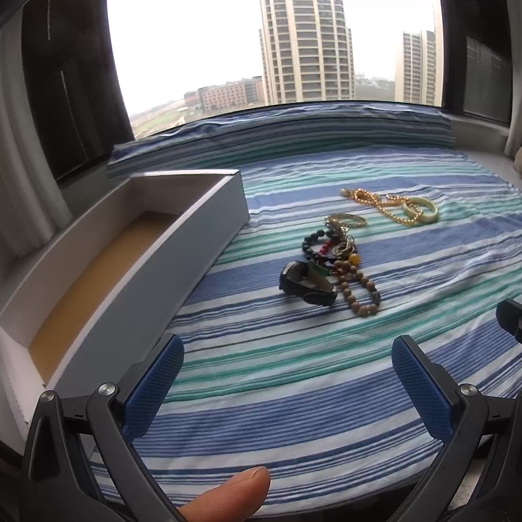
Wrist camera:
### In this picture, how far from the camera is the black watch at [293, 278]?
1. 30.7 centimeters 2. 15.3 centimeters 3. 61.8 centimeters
1

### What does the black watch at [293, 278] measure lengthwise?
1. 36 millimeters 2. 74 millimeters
2

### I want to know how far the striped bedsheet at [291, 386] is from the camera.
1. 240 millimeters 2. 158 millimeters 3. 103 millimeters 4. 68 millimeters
1

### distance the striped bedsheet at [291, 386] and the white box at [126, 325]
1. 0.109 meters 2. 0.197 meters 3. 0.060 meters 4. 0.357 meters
2

